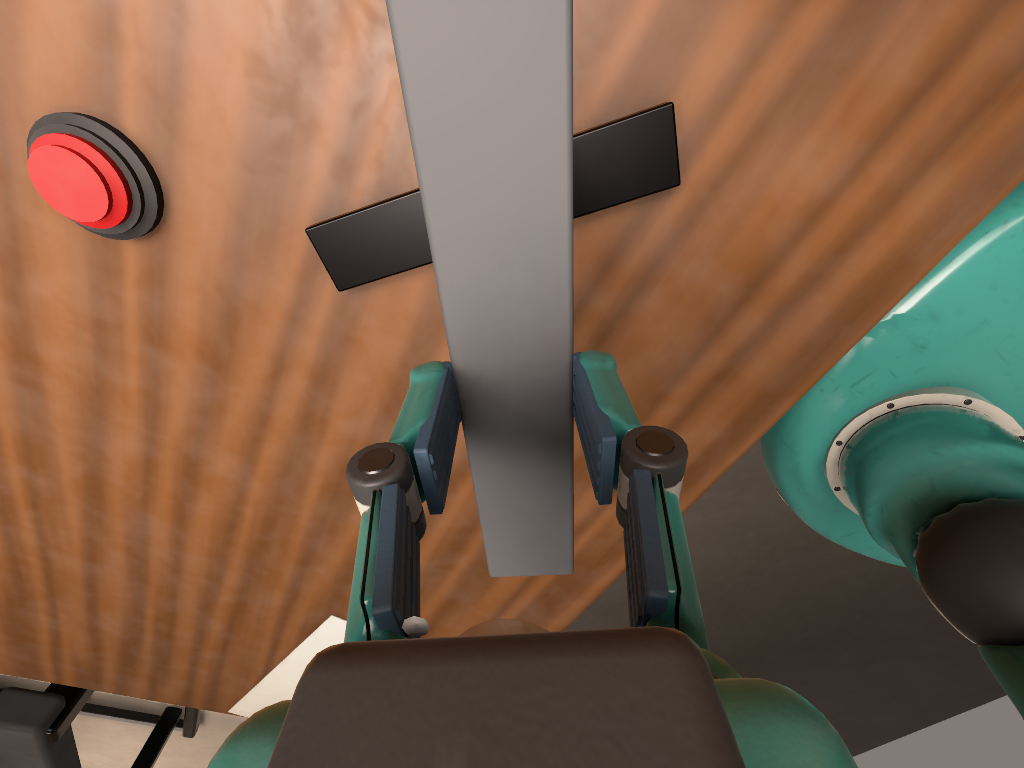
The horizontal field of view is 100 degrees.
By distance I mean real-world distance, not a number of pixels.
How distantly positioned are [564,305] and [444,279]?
0.118 feet

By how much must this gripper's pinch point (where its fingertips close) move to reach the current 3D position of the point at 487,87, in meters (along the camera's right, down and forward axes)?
(-0.007, -0.077, -0.037)

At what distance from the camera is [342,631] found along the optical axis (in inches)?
24.63

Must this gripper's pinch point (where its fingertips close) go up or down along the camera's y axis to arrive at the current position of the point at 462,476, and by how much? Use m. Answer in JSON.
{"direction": "down", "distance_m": 0.089}

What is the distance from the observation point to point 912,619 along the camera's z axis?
214.5 cm

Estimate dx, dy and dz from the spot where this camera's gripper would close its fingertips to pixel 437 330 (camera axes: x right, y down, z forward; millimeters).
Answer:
(-64, -54, 228)

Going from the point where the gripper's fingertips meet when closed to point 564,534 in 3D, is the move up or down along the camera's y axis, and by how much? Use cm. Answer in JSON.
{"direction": "down", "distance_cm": 5.6}

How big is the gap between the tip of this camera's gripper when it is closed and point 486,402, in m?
0.015

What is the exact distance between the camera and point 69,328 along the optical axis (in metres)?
0.366

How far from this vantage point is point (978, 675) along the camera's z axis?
245.5 cm

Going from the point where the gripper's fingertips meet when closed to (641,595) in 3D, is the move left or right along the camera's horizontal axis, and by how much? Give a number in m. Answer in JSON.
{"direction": "right", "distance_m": 0.021}

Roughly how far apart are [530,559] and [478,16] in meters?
0.189

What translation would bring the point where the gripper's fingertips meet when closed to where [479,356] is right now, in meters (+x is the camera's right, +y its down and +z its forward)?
(-0.011, -0.017, 0.001)

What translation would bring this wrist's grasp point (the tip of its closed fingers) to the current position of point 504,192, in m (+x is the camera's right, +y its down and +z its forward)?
(-0.003, -0.058, -0.025)

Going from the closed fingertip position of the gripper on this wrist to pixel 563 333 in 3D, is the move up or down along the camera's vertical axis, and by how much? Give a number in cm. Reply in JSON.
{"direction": "up", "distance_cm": 2.4}

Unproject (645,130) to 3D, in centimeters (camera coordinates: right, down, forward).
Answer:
(8.4, -16.0, 27.2)

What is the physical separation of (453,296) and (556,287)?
0.099 feet

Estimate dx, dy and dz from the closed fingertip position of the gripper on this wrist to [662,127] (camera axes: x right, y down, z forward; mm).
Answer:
(94, -170, 135)

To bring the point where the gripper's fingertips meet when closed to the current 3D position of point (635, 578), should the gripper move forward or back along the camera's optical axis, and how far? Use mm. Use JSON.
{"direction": "back", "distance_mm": 54}

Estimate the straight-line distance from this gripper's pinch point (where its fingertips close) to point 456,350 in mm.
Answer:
27
